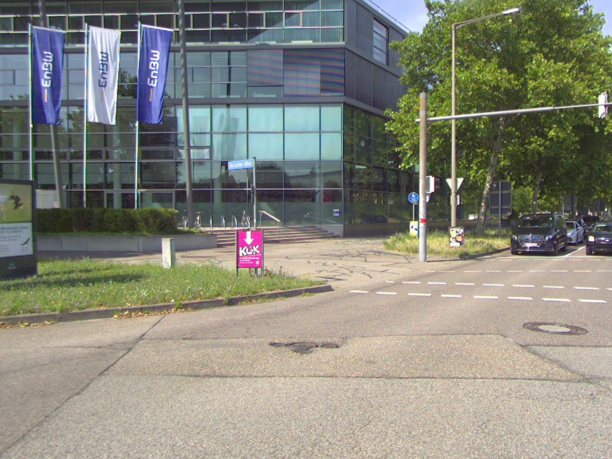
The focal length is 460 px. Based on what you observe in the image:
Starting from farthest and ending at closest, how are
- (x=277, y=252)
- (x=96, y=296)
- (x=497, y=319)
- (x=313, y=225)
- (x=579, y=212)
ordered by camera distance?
(x=579, y=212)
(x=313, y=225)
(x=277, y=252)
(x=96, y=296)
(x=497, y=319)

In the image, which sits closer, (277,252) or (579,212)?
(277,252)

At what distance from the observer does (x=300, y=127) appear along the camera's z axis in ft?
107

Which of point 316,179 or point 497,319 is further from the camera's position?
point 316,179

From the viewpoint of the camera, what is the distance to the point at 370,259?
657 inches

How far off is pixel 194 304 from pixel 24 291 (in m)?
3.17

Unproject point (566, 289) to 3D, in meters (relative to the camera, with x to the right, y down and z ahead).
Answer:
(5.80, 1.28, 10.41)

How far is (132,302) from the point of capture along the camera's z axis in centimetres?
830

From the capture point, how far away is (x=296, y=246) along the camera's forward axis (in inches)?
857

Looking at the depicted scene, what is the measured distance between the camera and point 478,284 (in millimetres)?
11389

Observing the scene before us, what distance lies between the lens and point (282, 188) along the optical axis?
32688 mm

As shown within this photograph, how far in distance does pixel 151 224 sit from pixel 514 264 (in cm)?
1484

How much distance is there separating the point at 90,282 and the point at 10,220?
3202 millimetres

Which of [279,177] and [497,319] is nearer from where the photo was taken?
[497,319]

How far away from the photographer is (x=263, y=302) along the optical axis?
929 centimetres

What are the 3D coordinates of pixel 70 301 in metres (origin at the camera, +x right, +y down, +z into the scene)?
(-4.15, 1.22, 8.03)

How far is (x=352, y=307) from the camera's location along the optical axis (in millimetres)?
8570

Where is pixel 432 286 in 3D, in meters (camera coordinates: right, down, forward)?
(3.03, 1.32, 11.14)

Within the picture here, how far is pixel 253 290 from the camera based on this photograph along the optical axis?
390 inches

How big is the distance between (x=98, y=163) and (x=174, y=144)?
10367 millimetres

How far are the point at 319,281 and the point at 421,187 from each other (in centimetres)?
825

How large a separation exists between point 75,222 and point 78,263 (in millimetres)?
8402

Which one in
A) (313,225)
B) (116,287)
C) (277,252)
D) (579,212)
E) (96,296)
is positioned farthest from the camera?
(579,212)
